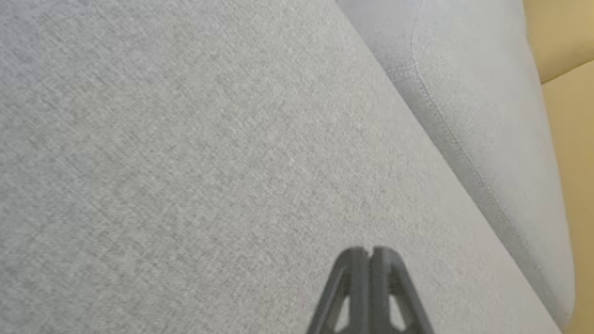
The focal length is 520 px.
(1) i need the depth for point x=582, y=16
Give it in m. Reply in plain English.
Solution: From where the picture was taken, point x=582, y=16 is about 1.811 meters away.
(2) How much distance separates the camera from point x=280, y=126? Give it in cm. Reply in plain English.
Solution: Measured from the camera, point x=280, y=126 is 25.5 centimeters away.
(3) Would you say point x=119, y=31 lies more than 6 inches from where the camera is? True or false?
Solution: True.
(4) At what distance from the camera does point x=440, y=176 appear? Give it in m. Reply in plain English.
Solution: The estimated depth of point x=440, y=176 from the camera is 0.419 meters.
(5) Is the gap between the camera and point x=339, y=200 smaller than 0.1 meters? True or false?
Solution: False.
